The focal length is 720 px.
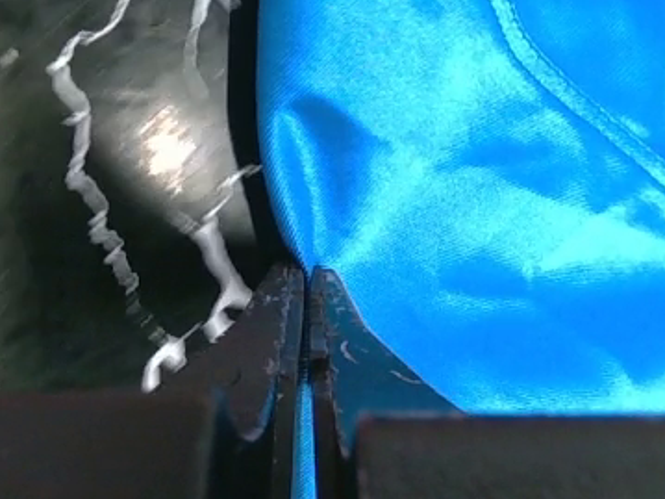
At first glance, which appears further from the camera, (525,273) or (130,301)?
(525,273)

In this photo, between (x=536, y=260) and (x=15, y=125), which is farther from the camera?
(x=536, y=260)

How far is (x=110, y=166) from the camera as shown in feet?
0.44

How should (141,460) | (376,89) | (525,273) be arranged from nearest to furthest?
(141,460), (376,89), (525,273)

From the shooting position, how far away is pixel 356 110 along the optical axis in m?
0.15

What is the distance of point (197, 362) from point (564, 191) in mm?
112

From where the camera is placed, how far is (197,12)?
133 mm

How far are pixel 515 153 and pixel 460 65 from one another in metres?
0.03

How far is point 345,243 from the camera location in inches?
6.01

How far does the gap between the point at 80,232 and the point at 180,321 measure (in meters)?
0.03

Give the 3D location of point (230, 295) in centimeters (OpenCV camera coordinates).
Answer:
(-2.1, 0.9, 14.9)

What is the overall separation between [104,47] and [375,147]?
0.06 metres

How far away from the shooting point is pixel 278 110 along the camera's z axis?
138 mm

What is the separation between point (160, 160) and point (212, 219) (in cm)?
1.6

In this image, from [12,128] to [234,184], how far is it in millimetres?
42

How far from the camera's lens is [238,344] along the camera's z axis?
0.10 m

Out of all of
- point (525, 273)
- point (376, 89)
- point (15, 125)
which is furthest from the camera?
point (525, 273)

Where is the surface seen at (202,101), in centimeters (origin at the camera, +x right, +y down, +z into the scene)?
(-2.5, -2.9, 13.7)

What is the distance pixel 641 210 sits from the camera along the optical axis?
0.19 meters

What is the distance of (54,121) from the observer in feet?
0.42

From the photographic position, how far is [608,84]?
175mm

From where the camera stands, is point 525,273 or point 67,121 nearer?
point 67,121

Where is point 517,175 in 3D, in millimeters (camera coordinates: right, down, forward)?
(43, -17, 169)
